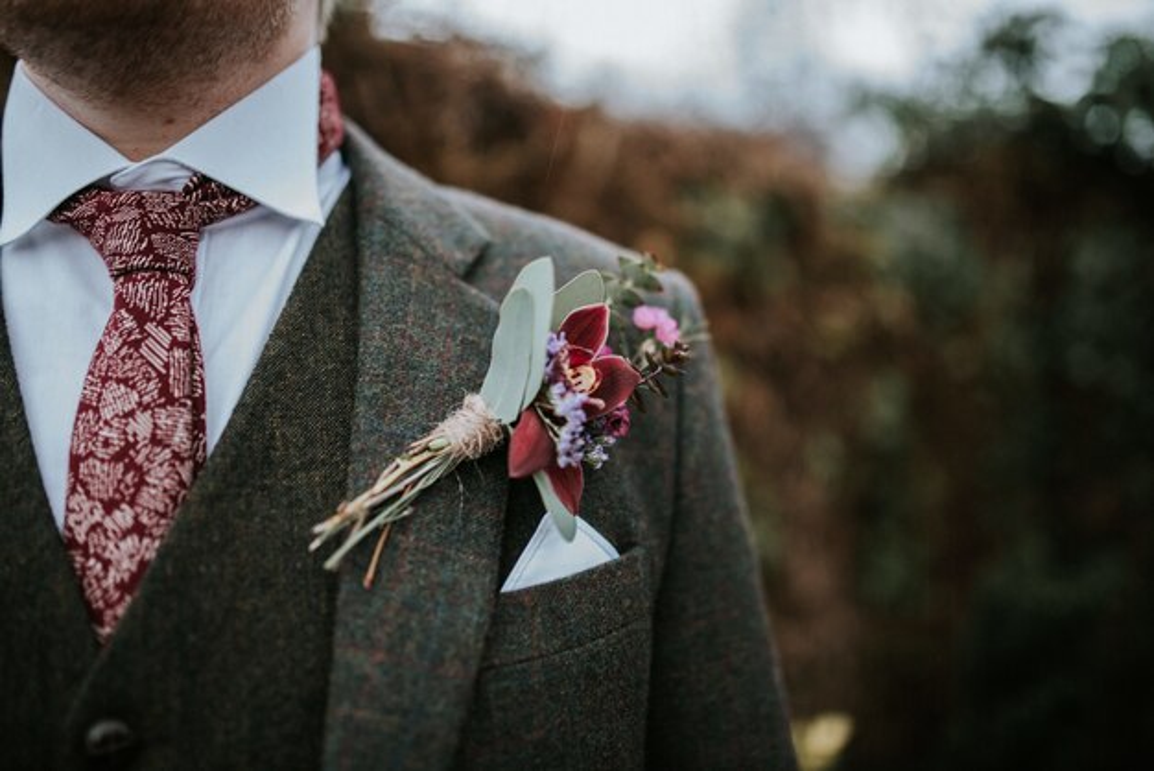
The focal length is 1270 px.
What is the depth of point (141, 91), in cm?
60.5
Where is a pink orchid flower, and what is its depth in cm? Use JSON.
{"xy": [577, 379], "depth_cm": 55.5}
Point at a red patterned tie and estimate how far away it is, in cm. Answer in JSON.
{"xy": [144, 379], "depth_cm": 56.3}
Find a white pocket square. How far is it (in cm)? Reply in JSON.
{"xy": [557, 556], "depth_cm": 58.5}
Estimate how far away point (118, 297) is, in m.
0.581
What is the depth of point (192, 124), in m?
0.624
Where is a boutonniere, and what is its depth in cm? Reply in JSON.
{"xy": [535, 397], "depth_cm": 55.8}
